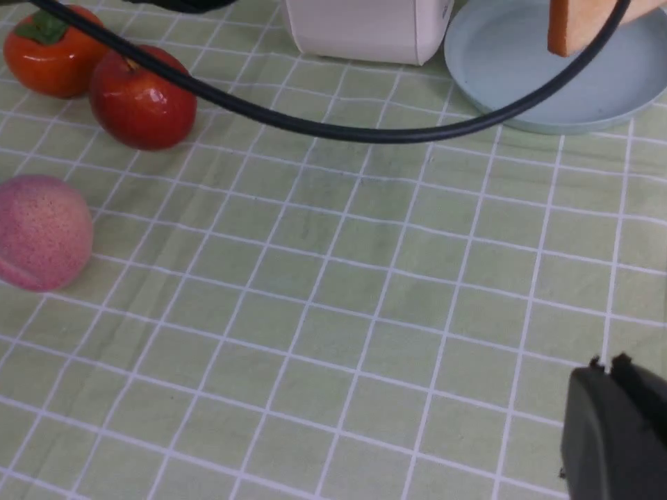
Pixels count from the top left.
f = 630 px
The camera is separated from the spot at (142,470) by 0.390 m.
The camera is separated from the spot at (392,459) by 0.368 m.
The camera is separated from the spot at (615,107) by 0.493 m.
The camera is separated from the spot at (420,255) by 0.446 m.
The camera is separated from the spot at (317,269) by 0.453 m.
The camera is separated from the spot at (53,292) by 0.479 m.
